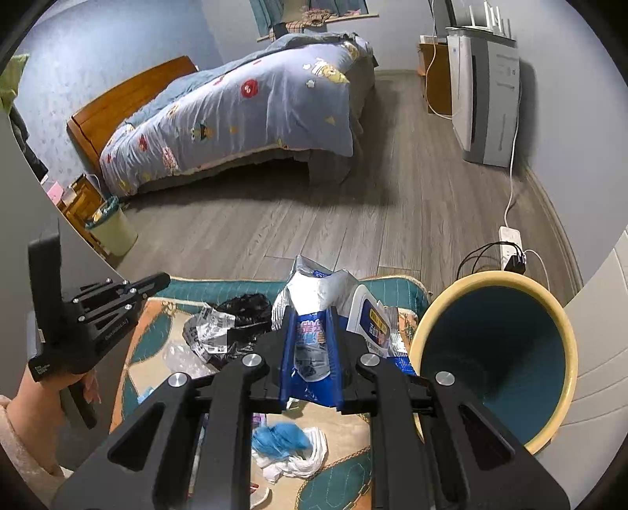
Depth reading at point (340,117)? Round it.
Around 65 cm.
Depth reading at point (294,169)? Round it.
Around 107 cm.
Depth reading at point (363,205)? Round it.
Around 80 cm.
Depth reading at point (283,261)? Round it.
Around 73 cm.
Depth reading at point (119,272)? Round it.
Around 98 cm.
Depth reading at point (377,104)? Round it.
Around 146 cm.
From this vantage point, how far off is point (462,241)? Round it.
Estimated at 61 cm.
